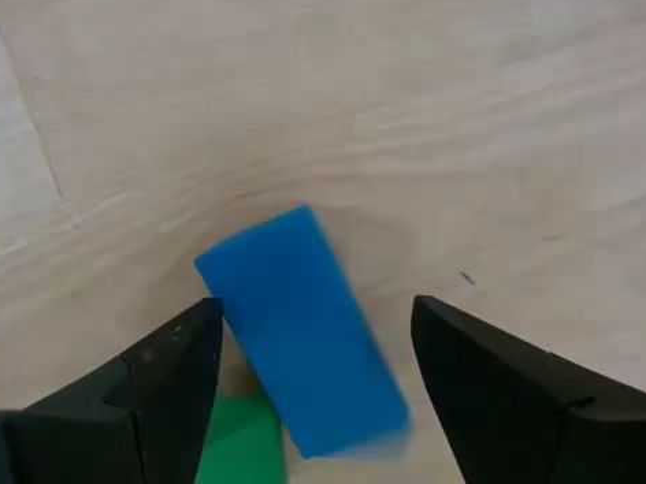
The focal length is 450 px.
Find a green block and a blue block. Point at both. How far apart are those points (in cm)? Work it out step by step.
Green block: at (237, 436), depth ≈ 10.5 cm
Blue block: at (303, 331), depth ≈ 10.4 cm
Gap in the image plane ≈ 3.0 cm
Depth gap = 10.5 - 10.4 = 0.1 cm
Total distance = √(gap in the image plane² + depth gap²) = √(3.0² + 0.1²) = 3.0 cm
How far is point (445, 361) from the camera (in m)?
0.087
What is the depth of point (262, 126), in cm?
11.2
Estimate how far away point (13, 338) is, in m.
0.115
